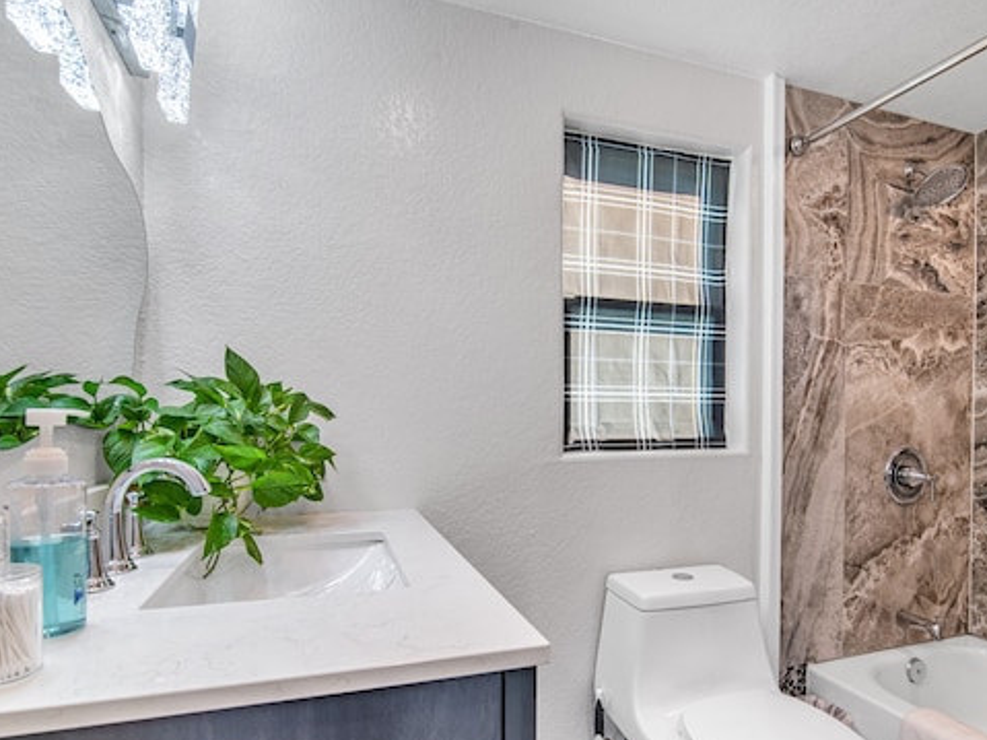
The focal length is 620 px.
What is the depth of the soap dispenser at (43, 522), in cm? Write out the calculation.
Edge pixels: (47, 407), (47, 638)
Actual span ≈ 27.4 cm
Span in the image = 638 - 407 = 231 px
Distance = focal length · actual span / span in the image = 620 · 27.4 / 231 = 73.5 cm
